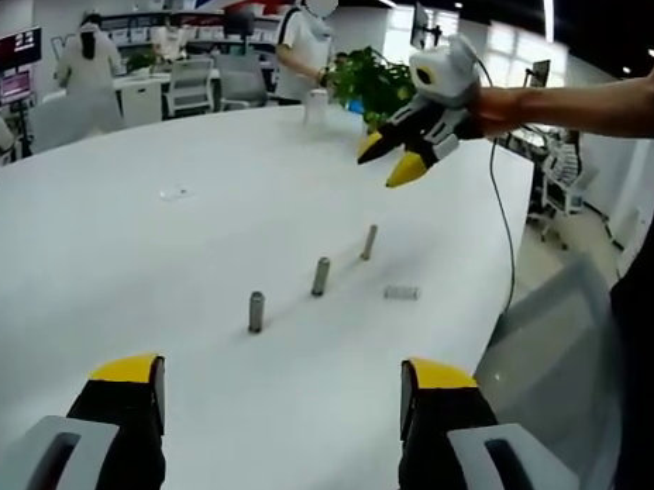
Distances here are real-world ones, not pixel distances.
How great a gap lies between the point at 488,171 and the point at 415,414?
47.49 inches

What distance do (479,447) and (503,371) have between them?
36.9 centimetres

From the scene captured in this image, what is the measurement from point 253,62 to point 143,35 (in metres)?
3.555

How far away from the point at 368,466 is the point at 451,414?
0.206 meters

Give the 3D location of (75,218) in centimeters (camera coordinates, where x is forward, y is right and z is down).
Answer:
(40.4, -46.0, -4.1)

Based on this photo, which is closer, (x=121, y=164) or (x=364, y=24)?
(x=121, y=164)

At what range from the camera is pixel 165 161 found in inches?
25.54

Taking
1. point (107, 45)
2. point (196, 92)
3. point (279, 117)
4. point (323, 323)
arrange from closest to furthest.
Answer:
point (323, 323)
point (279, 117)
point (107, 45)
point (196, 92)

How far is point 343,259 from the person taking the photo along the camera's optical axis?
17.88 inches

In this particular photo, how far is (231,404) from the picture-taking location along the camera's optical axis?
0.244 metres

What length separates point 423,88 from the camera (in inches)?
12.42

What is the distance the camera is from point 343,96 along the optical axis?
0.895 meters

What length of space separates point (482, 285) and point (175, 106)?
307.3cm

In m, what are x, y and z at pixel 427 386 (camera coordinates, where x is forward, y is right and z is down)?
(0.091, 0.036, 0.049)

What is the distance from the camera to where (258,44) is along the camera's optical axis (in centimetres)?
456.3

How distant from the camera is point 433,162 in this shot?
0.308 m

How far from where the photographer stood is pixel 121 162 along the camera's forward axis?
2.016 feet

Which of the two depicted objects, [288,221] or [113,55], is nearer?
[288,221]

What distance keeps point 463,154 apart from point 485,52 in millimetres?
4970

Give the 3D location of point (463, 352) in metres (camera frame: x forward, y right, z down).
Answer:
(0.339, 0.178, 0.139)

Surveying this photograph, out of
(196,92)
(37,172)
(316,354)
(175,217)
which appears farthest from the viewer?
(196,92)

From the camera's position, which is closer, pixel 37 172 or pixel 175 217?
pixel 175 217

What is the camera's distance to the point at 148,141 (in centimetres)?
75.4
